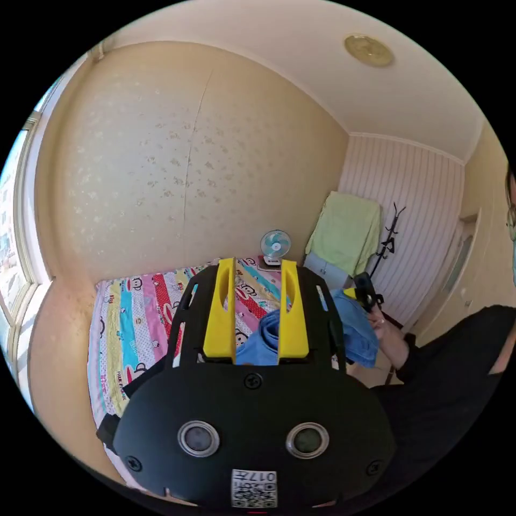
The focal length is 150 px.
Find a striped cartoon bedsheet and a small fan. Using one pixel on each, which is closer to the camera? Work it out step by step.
Striped cartoon bedsheet: pixel (134, 327), depth ~ 75.0 cm
Small fan: pixel (275, 246), depth ~ 174.8 cm
Depths: 75.0 < 174.8
Closer to the camera: striped cartoon bedsheet
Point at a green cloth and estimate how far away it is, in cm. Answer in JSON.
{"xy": [347, 229], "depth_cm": 212.2}
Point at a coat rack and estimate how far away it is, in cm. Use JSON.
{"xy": [388, 242], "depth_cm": 185.1}
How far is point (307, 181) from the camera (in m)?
1.946
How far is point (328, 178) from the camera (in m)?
2.182
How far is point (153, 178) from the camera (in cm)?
91.2
